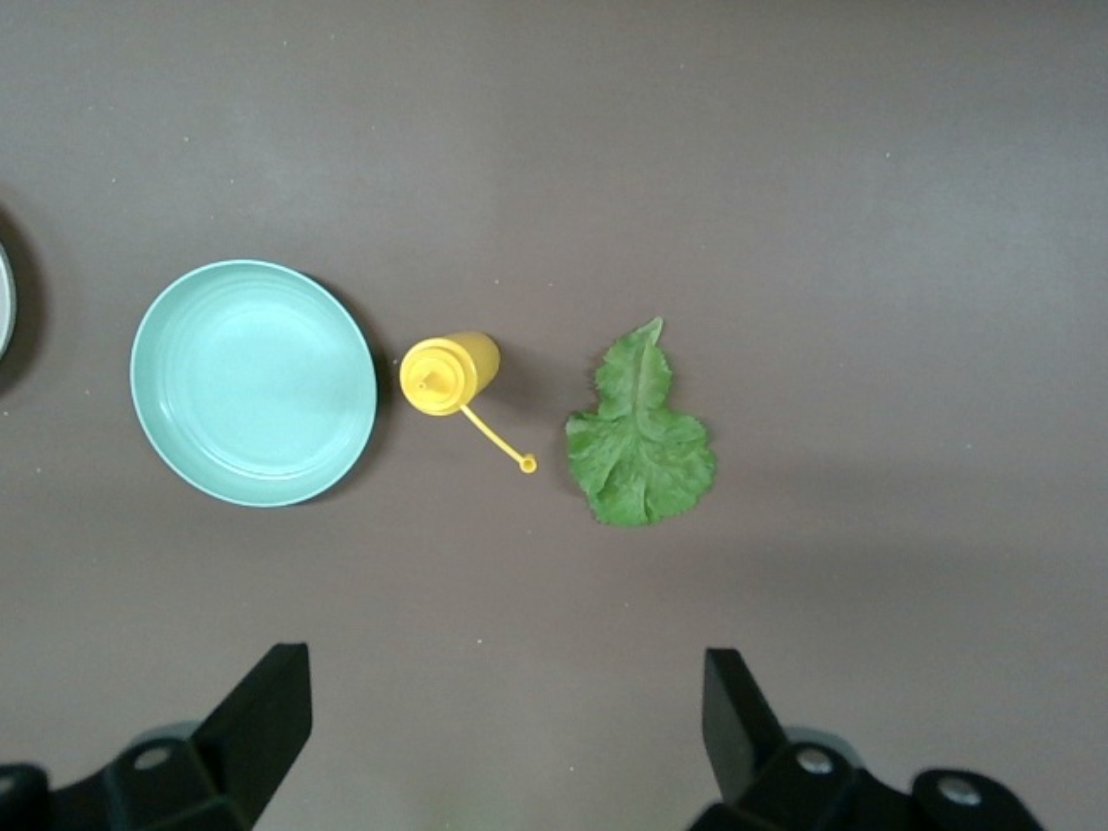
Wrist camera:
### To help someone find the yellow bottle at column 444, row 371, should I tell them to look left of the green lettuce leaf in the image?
yes

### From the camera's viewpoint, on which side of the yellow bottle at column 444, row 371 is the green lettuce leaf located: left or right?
right

